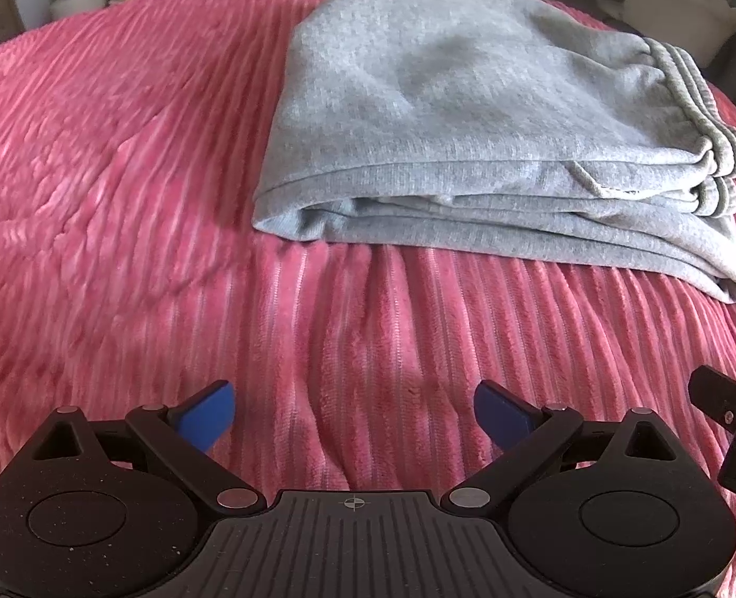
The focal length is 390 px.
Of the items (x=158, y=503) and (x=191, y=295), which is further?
(x=191, y=295)

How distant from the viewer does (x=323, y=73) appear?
172 millimetres

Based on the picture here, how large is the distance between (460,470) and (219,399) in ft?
0.299

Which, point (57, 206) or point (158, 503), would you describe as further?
point (57, 206)

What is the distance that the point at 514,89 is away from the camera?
0.174 metres

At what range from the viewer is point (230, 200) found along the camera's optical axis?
19.8 centimetres

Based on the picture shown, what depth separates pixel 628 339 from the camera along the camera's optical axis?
6.55 inches

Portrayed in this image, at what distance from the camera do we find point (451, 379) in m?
0.158

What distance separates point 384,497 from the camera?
6.4 cm

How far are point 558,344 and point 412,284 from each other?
0.073 metres

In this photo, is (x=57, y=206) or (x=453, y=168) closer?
(x=453, y=168)

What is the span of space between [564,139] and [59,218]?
278 mm

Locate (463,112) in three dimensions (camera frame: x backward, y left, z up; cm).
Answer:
(-16.6, -4.5, 8.6)

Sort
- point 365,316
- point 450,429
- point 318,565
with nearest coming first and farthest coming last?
point 318,565 < point 450,429 < point 365,316

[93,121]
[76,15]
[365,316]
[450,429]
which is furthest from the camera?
[76,15]

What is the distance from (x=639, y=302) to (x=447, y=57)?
16.6 cm

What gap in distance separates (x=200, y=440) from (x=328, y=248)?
0.380 ft

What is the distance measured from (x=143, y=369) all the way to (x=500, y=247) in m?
0.173

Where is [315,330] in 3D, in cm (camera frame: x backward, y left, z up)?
(-16.8, 2.2, -1.4)

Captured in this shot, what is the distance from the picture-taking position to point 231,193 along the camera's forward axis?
7.91 inches

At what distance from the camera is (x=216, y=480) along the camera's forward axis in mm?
66

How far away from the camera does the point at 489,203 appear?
0.172 m

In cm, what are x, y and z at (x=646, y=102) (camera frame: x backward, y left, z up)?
(-19.3, -19.0, 13.0)
